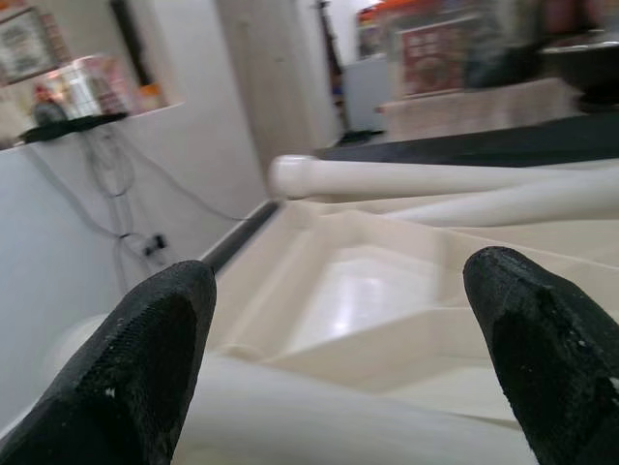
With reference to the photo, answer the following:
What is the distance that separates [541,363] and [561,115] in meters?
1.137

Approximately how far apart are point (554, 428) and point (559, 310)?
0.068 ft

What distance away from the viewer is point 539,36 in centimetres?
98.7

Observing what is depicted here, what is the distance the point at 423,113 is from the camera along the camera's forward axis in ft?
3.636

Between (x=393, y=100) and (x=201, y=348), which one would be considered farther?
(x=393, y=100)

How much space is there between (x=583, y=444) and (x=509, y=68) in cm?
113.9

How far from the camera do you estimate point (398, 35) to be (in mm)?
1062

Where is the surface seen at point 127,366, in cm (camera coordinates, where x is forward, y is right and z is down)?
(6.2, -2.9, 2.2)

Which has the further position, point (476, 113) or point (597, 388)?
point (476, 113)

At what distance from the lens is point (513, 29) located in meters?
0.973

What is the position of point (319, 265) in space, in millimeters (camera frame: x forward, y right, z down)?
(316, 8, 31)

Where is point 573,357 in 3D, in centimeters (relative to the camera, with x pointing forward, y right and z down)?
(6.3, 4.3, 2.1)

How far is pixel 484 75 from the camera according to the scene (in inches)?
39.91

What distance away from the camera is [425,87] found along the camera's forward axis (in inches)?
43.38

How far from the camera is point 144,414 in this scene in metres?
0.065

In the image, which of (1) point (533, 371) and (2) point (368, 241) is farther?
(2) point (368, 241)

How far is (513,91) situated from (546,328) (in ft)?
3.655

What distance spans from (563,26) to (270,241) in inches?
41.63

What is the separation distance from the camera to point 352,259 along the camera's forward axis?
1.039 ft

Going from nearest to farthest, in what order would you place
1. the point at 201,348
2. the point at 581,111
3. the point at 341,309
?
1. the point at 201,348
2. the point at 341,309
3. the point at 581,111

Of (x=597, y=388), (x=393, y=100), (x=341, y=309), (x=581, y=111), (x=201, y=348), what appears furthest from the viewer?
(x=393, y=100)

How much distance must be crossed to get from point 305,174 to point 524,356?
31.3cm

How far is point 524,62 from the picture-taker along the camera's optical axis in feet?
3.278
